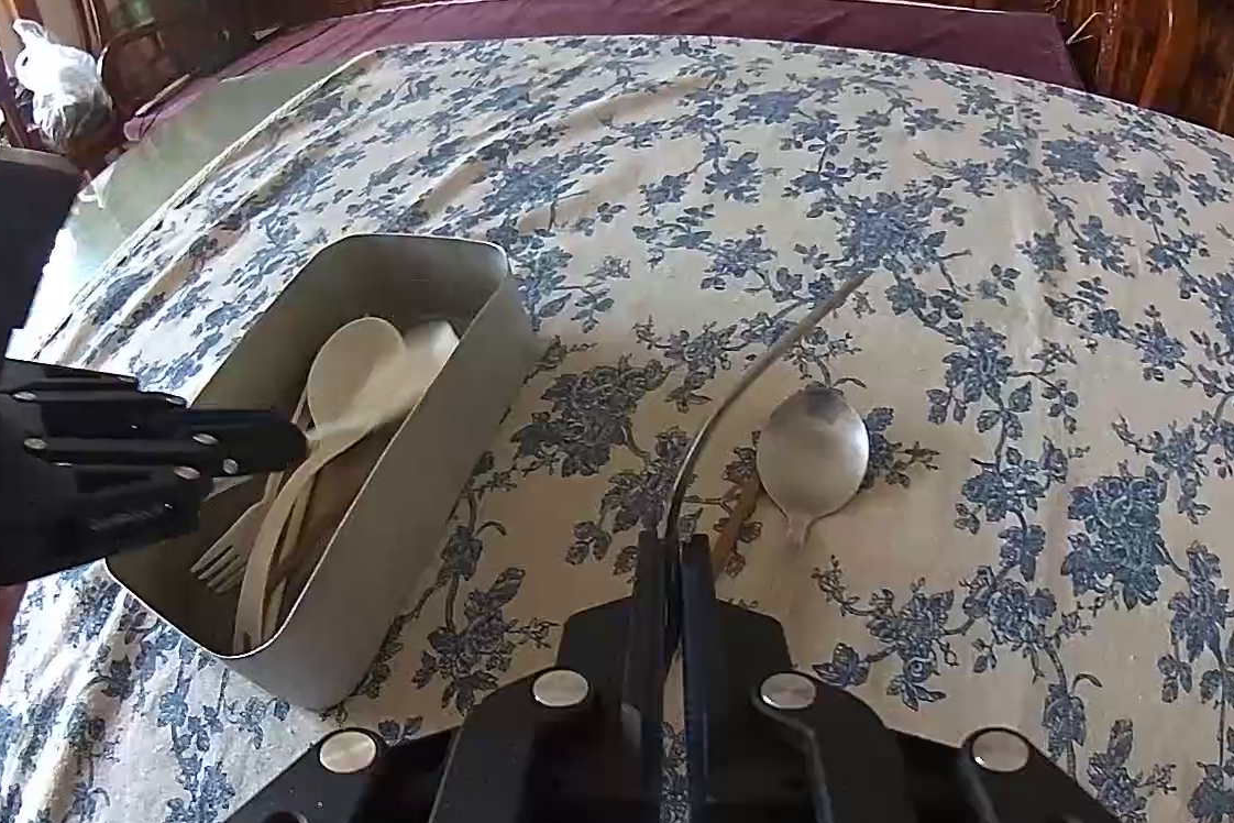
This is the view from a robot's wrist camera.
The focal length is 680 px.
1. Could a parallel gripper set to 1.3 inches close around the metal spoon seen at (x=813, y=449)? Answer in JSON.
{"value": false}
